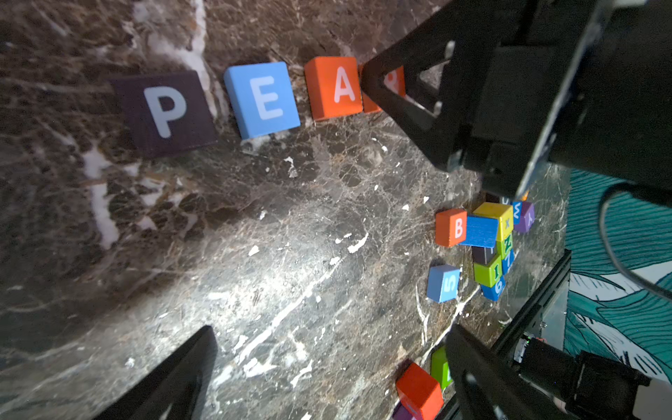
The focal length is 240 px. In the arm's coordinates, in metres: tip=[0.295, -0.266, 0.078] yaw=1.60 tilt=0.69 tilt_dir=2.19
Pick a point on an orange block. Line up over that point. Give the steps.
Orange block: pixel (332, 79)
Where the gripper would land: (274, 282)
Gap right in the picture ~ 0.031 m
Gap up in the picture ~ 0.113 m
Picture right, in the arm's axes = (cos(yaw), sin(yaw)) = (cos(1.60), sin(1.60)) = (-0.029, 1.000)
Picture up, in the arm's axes = (-sin(yaw), cos(yaw)) = (-1.000, -0.029)
Move = gap right * picture right + gap up * picture up = 0.031 * (-0.029, 1.000) + 0.113 * (-1.000, -0.029) = (-0.114, 0.028) m
New position = tip + move = (0.295, -0.266) + (-0.114, 0.028) = (0.181, -0.238) m
Distance to move = sqrt((-0.114)**2 + 0.028**2) = 0.117 m
Lined up before moving (within 0.02 m)? 0.117 >= 0.02, so no
